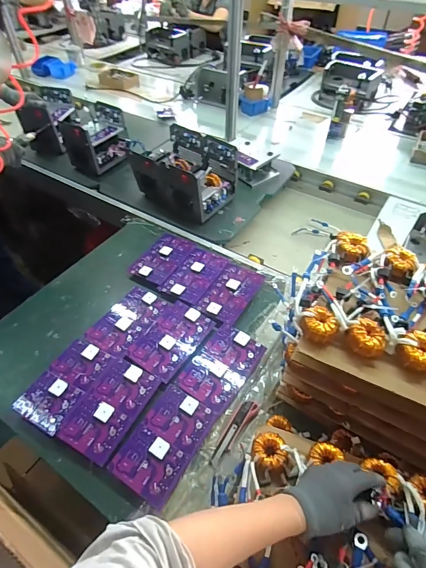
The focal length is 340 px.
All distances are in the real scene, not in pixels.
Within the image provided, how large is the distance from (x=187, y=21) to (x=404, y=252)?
235.5 centimetres

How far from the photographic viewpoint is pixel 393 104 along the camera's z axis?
175.6cm

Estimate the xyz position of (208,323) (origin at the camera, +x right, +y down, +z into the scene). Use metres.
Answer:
(-0.011, 0.099, 0.870)

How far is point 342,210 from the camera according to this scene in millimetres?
1326

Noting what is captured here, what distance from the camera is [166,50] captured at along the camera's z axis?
232.9 cm

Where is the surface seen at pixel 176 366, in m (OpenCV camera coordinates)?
(-0.084, 0.191, 0.789)

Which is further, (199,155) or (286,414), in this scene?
(199,155)

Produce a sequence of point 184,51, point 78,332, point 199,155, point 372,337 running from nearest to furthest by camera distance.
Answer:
point 372,337
point 78,332
point 199,155
point 184,51

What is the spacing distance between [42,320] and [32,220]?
4.217 feet

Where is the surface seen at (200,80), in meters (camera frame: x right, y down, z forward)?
(-0.065, -1.067, 1.790)

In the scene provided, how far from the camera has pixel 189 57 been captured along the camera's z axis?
232.5cm

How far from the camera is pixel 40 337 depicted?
872 millimetres

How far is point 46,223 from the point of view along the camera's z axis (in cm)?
201.7

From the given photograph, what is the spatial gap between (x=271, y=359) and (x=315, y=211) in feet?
2.41

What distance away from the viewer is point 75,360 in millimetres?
796

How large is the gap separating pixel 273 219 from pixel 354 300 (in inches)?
29.75

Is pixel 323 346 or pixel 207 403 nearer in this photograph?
pixel 323 346

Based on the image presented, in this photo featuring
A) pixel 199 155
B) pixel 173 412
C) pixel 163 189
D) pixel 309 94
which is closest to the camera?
pixel 173 412

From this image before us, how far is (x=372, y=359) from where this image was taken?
556mm

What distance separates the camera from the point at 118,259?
106.2 cm

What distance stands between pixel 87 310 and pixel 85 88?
165.8 cm

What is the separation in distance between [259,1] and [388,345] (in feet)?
8.63

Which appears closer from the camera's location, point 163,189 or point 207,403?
point 207,403
